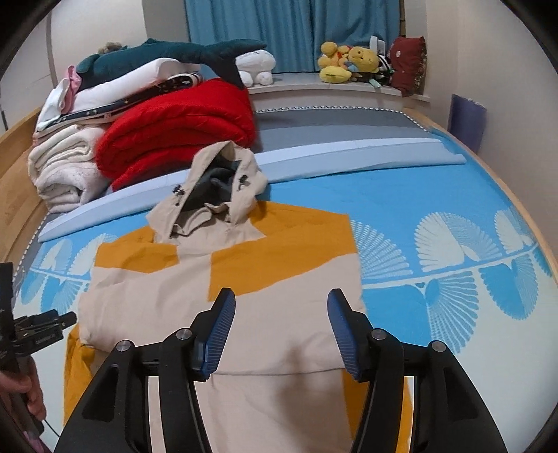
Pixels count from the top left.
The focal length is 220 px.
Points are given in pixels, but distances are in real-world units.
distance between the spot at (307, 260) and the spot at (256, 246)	89 mm
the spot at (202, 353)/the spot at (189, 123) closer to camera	the spot at (202, 353)
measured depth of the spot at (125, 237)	442 mm
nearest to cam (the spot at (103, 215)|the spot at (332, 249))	the spot at (332, 249)
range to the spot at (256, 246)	360 mm
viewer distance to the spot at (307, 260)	334 mm
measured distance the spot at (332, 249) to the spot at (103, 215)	675 mm
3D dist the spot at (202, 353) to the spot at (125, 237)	520 mm
